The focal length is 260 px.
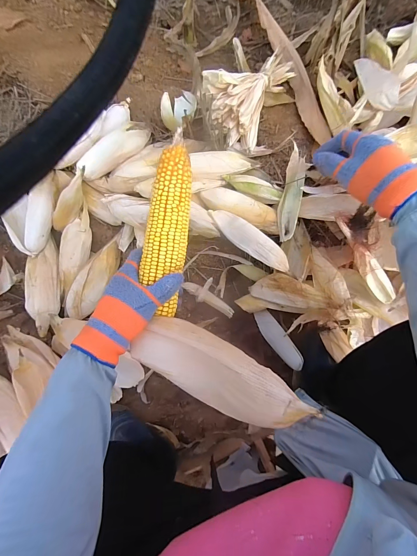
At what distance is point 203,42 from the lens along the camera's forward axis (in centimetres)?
84.7

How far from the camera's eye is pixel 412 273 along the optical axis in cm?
27.1

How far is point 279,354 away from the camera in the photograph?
661 millimetres

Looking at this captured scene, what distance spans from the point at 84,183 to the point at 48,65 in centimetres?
39.4

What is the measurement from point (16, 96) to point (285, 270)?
0.911 m

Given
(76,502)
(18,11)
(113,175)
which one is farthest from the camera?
(18,11)

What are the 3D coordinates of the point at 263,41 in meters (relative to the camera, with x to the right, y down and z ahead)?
(0.172, -0.742, 0.823)

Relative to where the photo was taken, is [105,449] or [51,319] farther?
[51,319]

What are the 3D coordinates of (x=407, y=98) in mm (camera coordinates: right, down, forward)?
(556, -502, 736)

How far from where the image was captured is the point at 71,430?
0.834 feet

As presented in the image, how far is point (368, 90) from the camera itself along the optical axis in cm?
70.8

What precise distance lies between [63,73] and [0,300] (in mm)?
691

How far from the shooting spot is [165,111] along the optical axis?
68.3 cm

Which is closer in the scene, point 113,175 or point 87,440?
point 87,440

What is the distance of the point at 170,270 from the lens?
1.069 ft

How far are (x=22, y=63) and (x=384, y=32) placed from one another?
1057mm

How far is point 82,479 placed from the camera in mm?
250

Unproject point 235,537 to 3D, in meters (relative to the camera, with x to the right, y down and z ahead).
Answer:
(0.021, 0.202, 0.205)

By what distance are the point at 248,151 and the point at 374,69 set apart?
37.6 centimetres

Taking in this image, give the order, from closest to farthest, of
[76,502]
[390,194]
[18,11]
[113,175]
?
1. [76,502]
2. [390,194]
3. [113,175]
4. [18,11]

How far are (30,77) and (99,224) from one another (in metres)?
0.471

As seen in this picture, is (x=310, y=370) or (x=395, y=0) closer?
(x=310, y=370)

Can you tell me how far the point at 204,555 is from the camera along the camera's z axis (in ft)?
0.668
